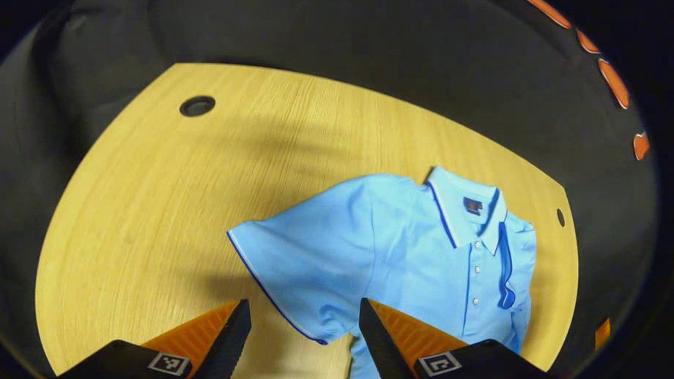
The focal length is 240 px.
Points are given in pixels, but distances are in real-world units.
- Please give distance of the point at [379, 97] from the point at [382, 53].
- 0.098m
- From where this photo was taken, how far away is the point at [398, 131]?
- 0.348m
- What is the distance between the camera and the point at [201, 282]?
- 0.174m
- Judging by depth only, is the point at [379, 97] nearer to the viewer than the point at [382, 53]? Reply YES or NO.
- NO
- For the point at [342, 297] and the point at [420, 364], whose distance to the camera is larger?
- The point at [342, 297]
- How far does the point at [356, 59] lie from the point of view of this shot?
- 0.327m
